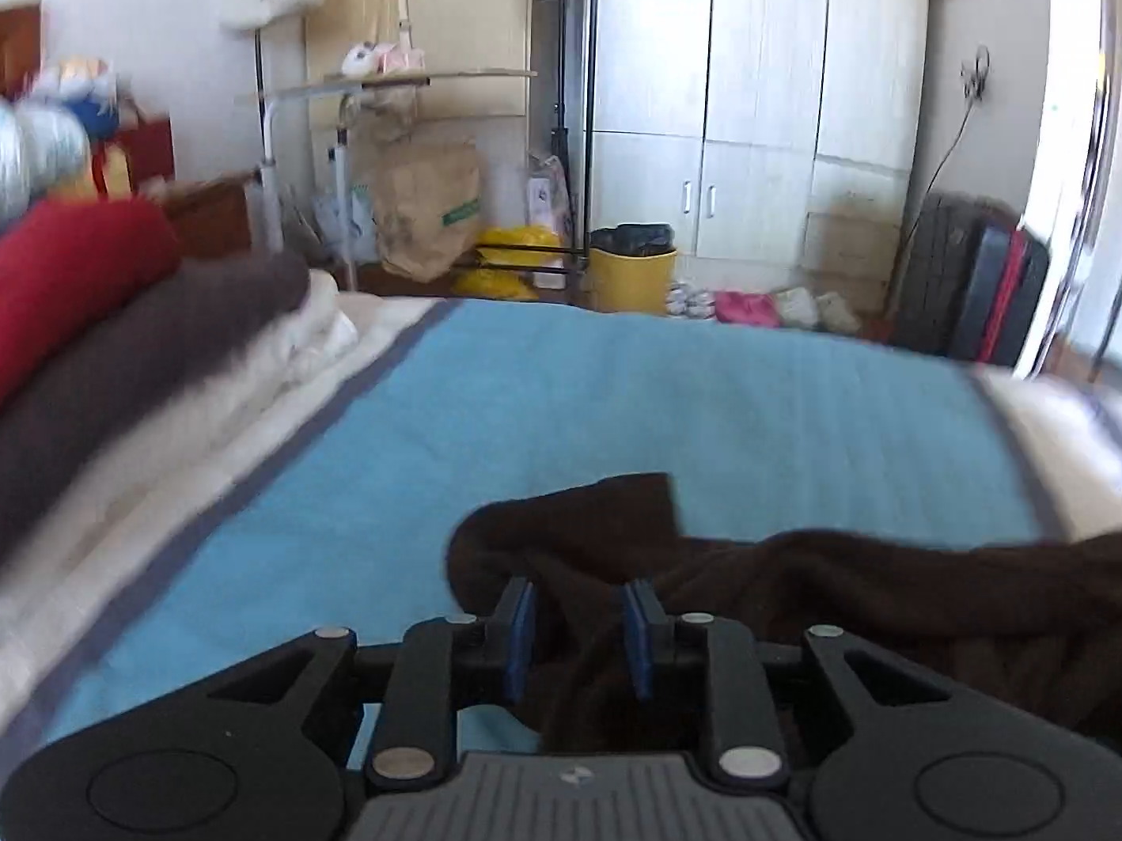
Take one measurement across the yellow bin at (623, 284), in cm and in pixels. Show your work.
Real size ≈ 20.2 cm
Edge pixels: (591, 280), (670, 283)
Apparent size = √((670 − 591)² + (283 − 280)²) = 79 px
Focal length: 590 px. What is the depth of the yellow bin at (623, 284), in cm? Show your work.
Depth = focal length × real size / apparent size = 590 × 20.2 / 79 = 150.9 cm
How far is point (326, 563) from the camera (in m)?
0.292
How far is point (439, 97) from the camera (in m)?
1.545
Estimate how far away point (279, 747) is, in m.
0.059
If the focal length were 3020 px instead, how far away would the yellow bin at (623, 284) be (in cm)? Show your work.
Depth = focal length × real size / apparent size = 3020 × 20.2 / 79 = 772.2 cm
